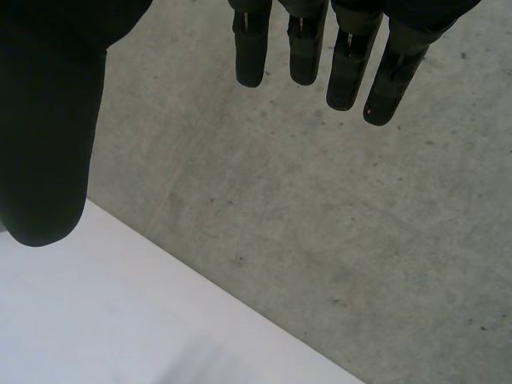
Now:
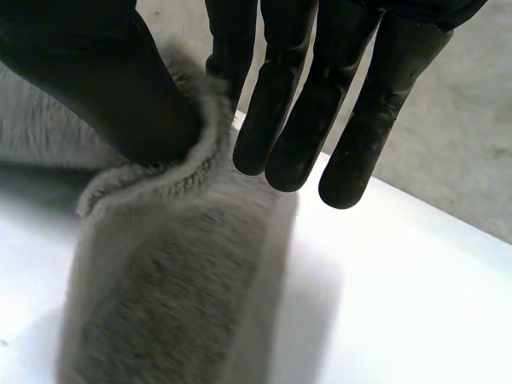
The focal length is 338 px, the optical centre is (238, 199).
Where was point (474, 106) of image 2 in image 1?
[319, 267]
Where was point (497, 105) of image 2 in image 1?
[333, 269]
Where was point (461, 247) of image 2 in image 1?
[302, 378]
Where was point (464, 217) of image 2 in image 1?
[314, 345]
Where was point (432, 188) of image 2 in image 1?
[292, 322]
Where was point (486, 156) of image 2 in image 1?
[327, 303]
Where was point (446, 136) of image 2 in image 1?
[302, 286]
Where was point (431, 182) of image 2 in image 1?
[292, 317]
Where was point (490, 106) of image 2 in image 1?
[328, 269]
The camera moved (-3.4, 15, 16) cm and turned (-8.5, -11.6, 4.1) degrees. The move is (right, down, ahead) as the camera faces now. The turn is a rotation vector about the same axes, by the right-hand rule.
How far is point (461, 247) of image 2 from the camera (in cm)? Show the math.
Match in image 1: (302, 378)
Lens distortion: small
Corrected for the turn = (302, 378) rotated by (8.5, 11.6, -4.1) degrees = (381, 320)
Shift in x = 381 − 461 = -80 px
Pixels from centre = 381 − 238 = 143 px
Depth = (focal length × move right − pixels from centre × move ahead) / shift = (338 × (-3.4) − 143 × 16) / (-80) = (-1149.2 − 2288) / (-80) = -3437.2 / (-80) = 43.0 cm
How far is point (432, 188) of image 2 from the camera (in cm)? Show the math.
Match in image 1: (292, 322)
Lens distortion: small
Corrected for the turn = (292, 322) rotated by (8.5, 11.6, -4.1) degrees = (369, 266)
Shift in y = 266 − 188 = 78 px
Pixels from centre = 266 − 199 = 67 px
Depth = (focal length × move down − pixels from centre × move ahead) / shift = (338 × 15 − 67 × 16) / 78 = (5070 − 1072) / 78 = 3998 / 78 = 51.3 cm
